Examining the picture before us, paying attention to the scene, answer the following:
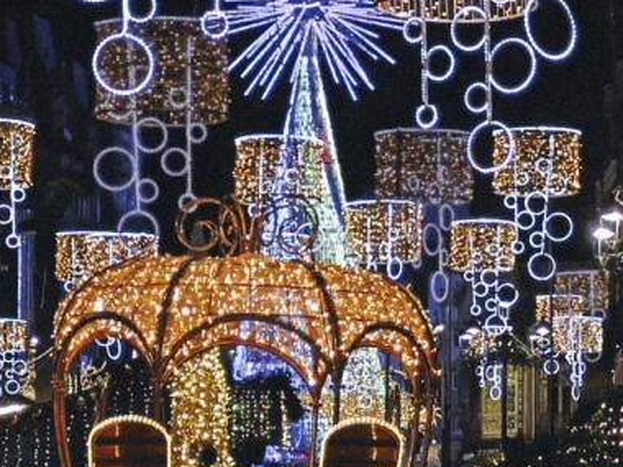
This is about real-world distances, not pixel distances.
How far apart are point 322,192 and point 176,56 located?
27898 millimetres

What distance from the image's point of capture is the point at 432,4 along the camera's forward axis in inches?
853

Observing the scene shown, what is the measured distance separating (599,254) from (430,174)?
2.54 metres

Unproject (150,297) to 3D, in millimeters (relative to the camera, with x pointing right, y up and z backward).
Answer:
(-1097, -434, -19024)

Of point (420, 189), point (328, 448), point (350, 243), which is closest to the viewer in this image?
point (328, 448)

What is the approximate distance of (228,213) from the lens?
1869 cm

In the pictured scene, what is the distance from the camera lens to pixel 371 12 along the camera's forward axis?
3571 centimetres

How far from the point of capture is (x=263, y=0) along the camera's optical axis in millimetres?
36360

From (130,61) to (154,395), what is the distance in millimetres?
10735

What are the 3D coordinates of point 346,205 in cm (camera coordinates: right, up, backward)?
(58, 46, -4595)

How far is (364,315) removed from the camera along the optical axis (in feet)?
62.7

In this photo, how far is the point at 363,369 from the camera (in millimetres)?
63505

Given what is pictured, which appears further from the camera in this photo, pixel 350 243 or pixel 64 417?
pixel 350 243

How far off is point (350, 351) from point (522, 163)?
1854 cm

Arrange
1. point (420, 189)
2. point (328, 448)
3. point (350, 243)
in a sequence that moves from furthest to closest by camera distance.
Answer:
point (350, 243)
point (420, 189)
point (328, 448)

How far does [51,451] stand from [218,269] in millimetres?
17323

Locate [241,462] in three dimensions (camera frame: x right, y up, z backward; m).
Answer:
(-0.48, -1.57, -19.26)

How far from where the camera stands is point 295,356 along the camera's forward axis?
823 inches

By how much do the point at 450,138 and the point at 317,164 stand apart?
1865 cm

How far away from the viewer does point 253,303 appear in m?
19.0

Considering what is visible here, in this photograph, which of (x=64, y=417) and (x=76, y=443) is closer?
(x=64, y=417)

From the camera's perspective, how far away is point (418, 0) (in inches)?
840
